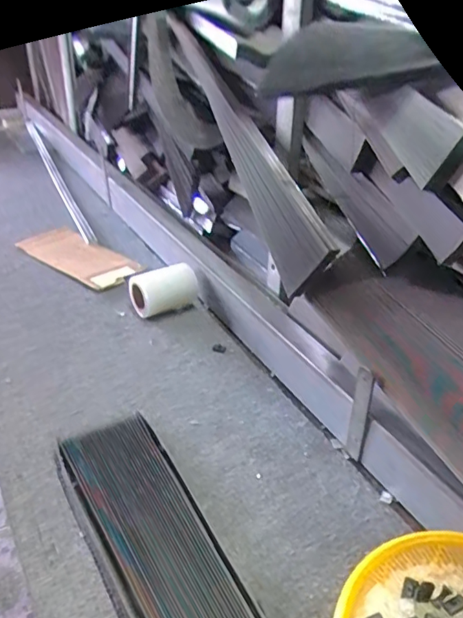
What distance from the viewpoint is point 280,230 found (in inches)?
28.93

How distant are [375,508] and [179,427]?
0.279 m

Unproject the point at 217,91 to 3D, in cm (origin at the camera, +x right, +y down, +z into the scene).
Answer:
(-2.3, -35.0, 86.1)

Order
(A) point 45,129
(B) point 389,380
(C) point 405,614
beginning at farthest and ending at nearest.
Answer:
(A) point 45,129 > (B) point 389,380 > (C) point 405,614

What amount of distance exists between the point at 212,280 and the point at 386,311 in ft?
1.276

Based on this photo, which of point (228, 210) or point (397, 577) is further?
point (228, 210)

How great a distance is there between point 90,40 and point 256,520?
126.6cm

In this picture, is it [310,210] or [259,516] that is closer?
[259,516]

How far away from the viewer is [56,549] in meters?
0.564

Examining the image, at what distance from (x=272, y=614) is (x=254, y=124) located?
25.71 inches

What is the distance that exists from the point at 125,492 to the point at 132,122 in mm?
990

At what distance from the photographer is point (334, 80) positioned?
1.770 feet

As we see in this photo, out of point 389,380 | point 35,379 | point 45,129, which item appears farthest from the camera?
point 45,129

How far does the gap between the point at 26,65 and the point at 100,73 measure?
0.525m

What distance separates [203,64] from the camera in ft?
2.967

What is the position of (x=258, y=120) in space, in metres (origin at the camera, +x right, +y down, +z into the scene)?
(0.041, -0.288, 0.817)

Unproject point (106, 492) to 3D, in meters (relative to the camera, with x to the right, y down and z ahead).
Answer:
(-0.144, 0.213, 0.608)

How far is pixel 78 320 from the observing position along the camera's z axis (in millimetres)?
959

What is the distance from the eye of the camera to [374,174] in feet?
2.158

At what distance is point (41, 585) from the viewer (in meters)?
0.532

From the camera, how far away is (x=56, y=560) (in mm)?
554

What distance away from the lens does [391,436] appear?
0.625m

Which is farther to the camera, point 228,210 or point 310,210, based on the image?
point 228,210
